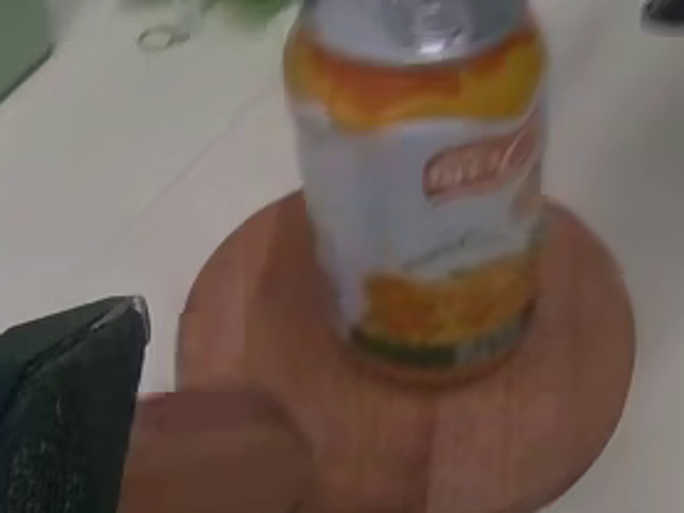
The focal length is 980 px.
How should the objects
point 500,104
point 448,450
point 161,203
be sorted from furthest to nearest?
1. point 161,203
2. point 448,450
3. point 500,104

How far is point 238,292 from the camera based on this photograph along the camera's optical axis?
318 mm

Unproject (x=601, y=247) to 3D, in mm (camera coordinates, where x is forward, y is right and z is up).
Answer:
(318, 85, 3)

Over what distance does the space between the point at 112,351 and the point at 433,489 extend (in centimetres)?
18.8

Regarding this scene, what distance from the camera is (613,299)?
30.5 centimetres

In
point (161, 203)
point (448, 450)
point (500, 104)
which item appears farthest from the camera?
point (161, 203)

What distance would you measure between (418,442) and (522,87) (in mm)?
108

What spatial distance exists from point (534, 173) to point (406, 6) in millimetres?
55

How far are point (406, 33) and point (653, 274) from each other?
0.153m

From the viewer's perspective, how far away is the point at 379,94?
217mm

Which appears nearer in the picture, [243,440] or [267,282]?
[243,440]

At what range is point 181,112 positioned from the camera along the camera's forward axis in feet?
1.350

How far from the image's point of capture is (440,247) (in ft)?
0.810

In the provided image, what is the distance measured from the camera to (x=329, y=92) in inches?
8.77

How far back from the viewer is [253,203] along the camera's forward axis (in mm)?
370

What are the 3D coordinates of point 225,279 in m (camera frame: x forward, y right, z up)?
(0.323, -0.037, -0.007)

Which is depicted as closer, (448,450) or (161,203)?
(448,450)

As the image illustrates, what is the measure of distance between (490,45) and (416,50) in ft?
0.054

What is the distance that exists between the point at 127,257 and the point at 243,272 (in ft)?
0.173

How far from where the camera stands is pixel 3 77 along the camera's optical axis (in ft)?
1.367

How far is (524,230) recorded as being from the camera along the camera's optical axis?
0.259 m

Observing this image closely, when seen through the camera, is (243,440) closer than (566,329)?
Yes

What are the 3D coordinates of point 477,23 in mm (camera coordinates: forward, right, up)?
(217, 30, 52)
